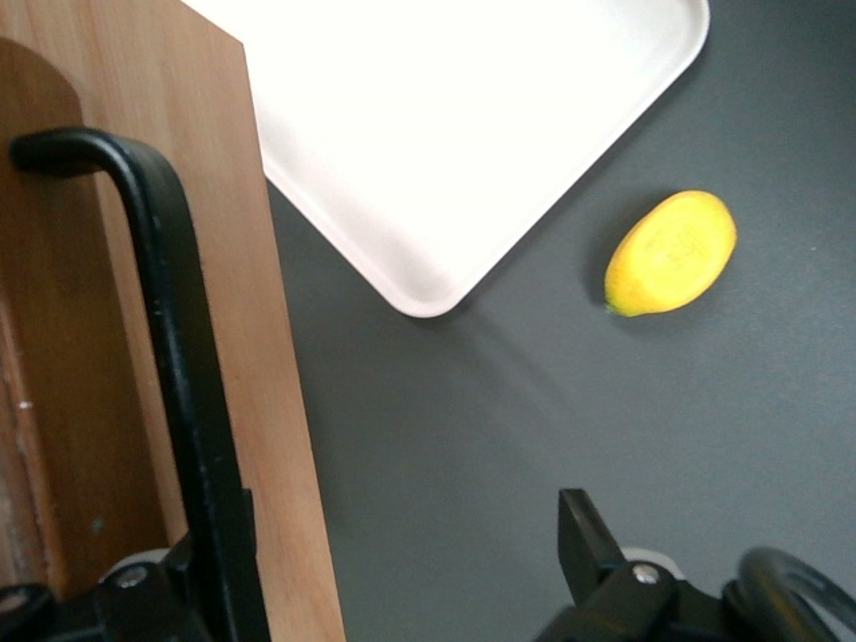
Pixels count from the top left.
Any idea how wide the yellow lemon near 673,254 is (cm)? Looks like 5.4 cm.
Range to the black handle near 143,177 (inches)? Somewhere near 4.2 in.
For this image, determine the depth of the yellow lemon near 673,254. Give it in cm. Around 29.2 cm.
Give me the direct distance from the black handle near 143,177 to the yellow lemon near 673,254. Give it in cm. Approximately 27.0 cm.
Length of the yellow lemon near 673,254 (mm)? Roughly 85 mm.
